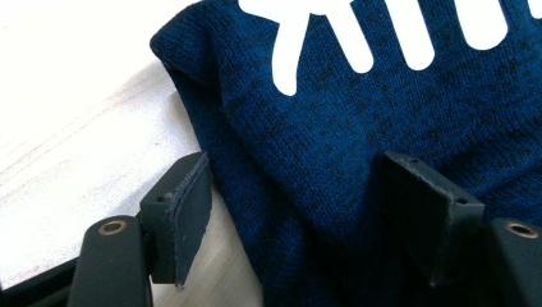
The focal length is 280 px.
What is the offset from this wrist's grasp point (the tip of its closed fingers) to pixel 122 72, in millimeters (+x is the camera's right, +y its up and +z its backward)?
(-73, 42, -3)

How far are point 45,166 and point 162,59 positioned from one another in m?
0.059

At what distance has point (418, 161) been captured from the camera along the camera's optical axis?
89mm

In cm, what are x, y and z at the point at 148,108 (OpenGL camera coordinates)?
(-5.0, 1.9, -11.4)

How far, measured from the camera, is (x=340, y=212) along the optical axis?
8.5cm

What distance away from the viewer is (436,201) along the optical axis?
2.81 inches

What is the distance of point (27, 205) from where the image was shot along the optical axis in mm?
95

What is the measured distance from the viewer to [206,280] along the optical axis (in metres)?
0.099

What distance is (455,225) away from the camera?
0.221 feet

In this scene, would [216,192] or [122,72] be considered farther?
[122,72]

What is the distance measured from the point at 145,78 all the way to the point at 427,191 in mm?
113

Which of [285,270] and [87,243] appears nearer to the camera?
[87,243]

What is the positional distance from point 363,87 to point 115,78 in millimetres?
101

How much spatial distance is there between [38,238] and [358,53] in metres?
0.131

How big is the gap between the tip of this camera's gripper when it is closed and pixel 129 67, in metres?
0.083

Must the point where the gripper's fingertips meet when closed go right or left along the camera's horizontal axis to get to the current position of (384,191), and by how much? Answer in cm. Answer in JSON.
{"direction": "right", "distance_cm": 3.0}

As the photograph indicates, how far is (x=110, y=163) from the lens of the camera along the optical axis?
0.343 ft

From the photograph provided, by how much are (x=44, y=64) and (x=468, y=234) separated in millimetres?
157

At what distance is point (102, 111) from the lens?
0.360 ft

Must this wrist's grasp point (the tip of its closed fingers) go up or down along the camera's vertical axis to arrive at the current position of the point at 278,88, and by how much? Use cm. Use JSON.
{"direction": "up", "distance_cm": 2.8}

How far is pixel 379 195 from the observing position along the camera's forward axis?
3.78 inches

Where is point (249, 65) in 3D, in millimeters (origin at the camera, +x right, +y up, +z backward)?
(-7, 27, -85)

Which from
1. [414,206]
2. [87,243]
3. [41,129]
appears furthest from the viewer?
[41,129]

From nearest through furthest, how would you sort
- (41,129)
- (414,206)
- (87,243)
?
(87,243) < (414,206) < (41,129)

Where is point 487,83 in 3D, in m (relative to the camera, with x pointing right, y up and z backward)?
(0.084, 0.027, -0.106)

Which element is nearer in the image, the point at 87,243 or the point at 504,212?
the point at 87,243

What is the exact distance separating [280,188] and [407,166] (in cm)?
4.0
